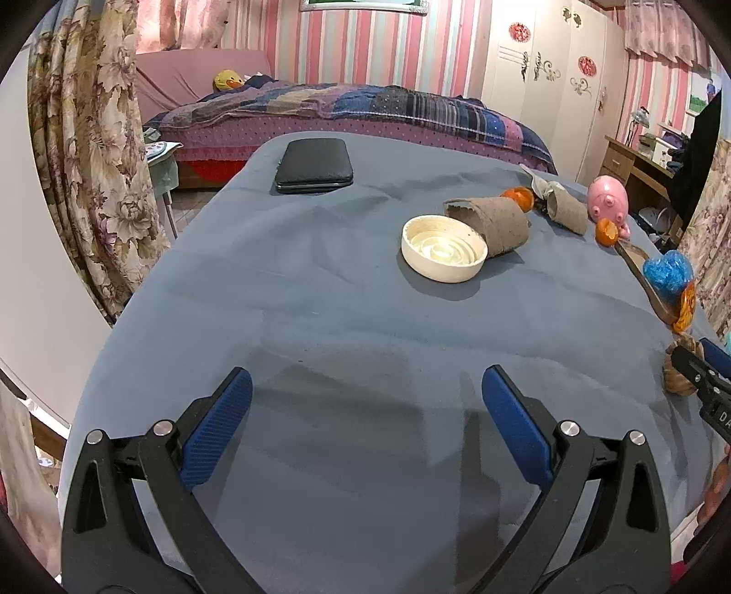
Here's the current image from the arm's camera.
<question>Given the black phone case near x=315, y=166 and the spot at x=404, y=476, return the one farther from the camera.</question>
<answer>That would be the black phone case near x=315, y=166.</answer>
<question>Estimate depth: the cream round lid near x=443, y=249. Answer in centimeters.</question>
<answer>The cream round lid near x=443, y=249 sits about 19.6 centimeters away.</answer>
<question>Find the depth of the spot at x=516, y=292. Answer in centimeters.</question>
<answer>18.0 centimeters, roughly.</answer>
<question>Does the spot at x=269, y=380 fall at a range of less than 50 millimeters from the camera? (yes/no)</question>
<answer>No</answer>
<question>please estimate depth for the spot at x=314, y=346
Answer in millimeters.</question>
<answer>About 137 millimeters.</answer>
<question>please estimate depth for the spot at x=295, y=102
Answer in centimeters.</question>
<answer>Roughly 103.5 centimeters from the viewpoint.</answer>
